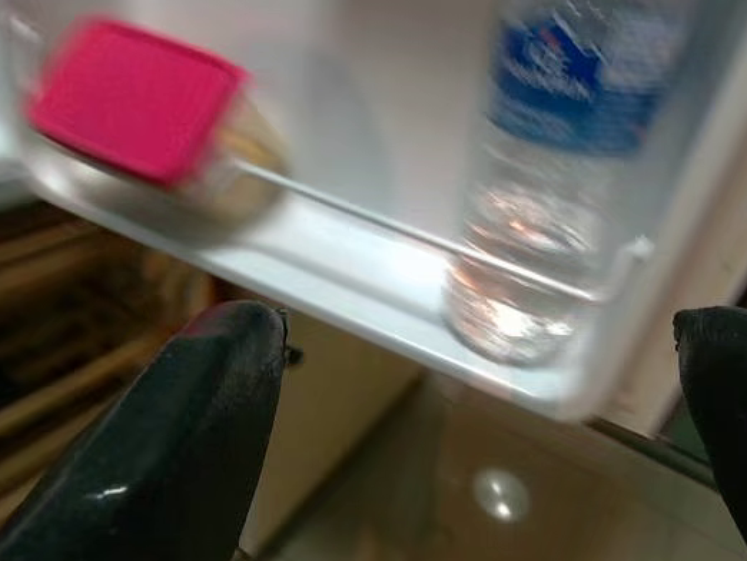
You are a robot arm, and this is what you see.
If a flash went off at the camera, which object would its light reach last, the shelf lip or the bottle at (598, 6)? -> The shelf lip.
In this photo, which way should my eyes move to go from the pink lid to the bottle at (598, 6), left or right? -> Right.
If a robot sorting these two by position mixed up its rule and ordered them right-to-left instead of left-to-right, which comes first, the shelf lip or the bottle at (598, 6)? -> The bottle.
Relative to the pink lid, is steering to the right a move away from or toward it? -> Away from.
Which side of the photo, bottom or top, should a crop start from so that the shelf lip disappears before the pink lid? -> Bottom.
